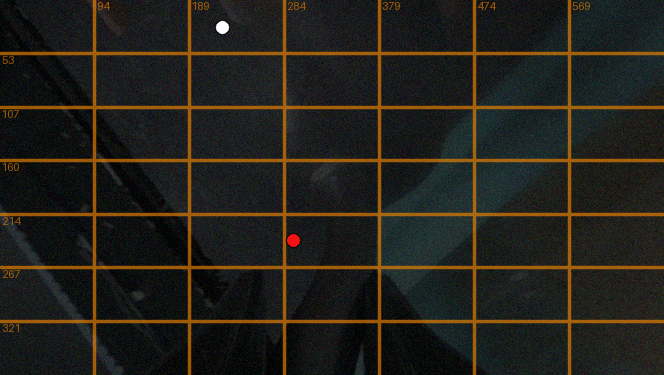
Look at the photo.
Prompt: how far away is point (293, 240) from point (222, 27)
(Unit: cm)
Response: They're about 15.4cm apart.

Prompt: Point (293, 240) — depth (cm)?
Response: 49.9cm.

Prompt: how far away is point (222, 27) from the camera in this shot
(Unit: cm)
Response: Close to 48.7cm.

